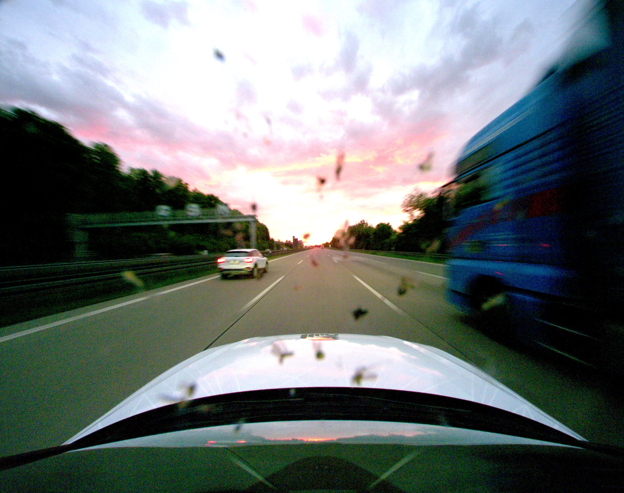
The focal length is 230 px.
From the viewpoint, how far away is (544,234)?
2.83 m

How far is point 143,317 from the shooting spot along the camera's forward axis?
520cm

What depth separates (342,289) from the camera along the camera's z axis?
8119 millimetres

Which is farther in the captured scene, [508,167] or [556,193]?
[508,167]

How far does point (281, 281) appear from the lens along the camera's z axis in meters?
10.3

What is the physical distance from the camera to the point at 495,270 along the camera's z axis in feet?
11.9

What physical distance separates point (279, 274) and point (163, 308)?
7.29 metres

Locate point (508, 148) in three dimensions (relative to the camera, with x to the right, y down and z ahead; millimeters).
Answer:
(2758, -1364, 3348)

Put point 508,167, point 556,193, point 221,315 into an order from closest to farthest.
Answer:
point 556,193 → point 508,167 → point 221,315

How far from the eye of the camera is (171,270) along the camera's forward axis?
11.2 m

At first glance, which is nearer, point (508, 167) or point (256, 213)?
point (508, 167)

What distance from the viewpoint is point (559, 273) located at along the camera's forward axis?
2660 millimetres

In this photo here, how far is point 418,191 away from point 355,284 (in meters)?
25.6

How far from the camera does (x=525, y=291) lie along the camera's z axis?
338cm

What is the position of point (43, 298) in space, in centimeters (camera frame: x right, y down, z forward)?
(-765, 147, 654)

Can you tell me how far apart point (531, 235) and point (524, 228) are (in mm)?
152

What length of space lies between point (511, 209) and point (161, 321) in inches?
259

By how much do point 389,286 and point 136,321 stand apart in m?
7.52

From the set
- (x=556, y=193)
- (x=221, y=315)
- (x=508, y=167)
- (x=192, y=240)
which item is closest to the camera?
(x=556, y=193)

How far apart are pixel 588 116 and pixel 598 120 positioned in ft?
0.43

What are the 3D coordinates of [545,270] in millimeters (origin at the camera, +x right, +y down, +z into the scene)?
(2762, 297, 2815)

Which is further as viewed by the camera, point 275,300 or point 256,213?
point 256,213

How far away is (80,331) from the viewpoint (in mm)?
4348
